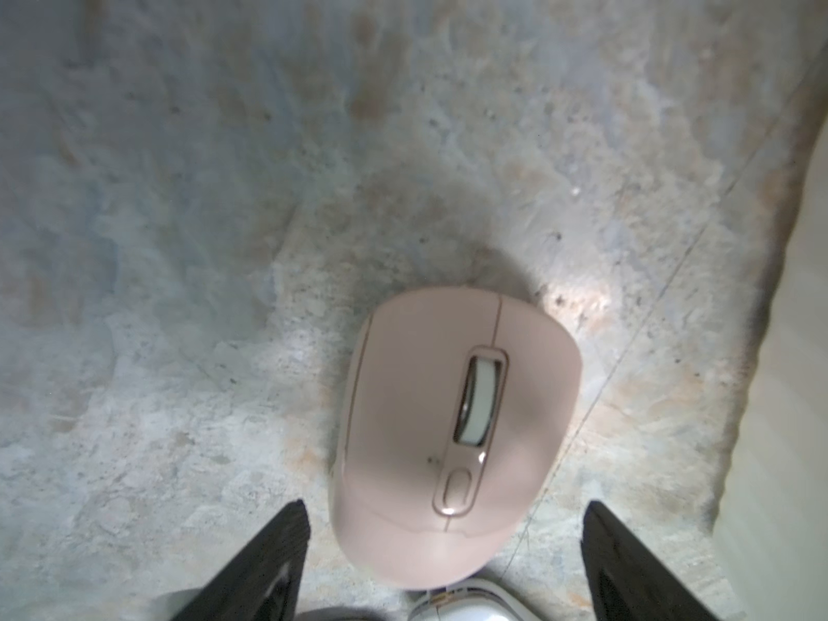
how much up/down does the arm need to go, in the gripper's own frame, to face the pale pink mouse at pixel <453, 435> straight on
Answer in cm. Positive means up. 2.6
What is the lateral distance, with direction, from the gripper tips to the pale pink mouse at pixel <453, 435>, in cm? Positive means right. 0.2
